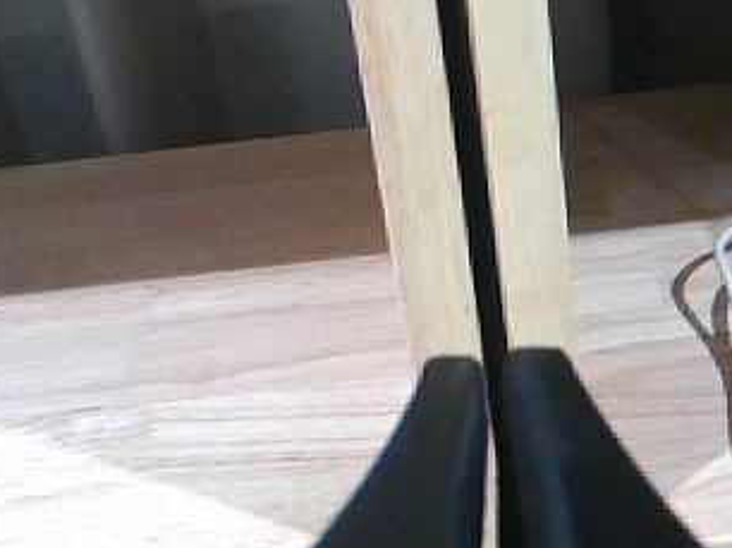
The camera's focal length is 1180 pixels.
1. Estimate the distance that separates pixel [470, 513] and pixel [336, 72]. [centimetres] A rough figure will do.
About 59 centimetres
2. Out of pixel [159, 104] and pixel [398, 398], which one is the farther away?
Pixel [159, 104]
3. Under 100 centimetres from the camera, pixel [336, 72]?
Yes
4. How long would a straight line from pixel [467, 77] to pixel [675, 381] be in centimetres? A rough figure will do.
About 20 centimetres
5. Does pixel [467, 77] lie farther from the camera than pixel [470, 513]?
Yes
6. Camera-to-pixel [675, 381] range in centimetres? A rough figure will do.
About 38 centimetres
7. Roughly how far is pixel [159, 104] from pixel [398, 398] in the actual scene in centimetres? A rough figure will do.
About 33 centimetres
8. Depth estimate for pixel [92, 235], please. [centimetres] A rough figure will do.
About 53 centimetres
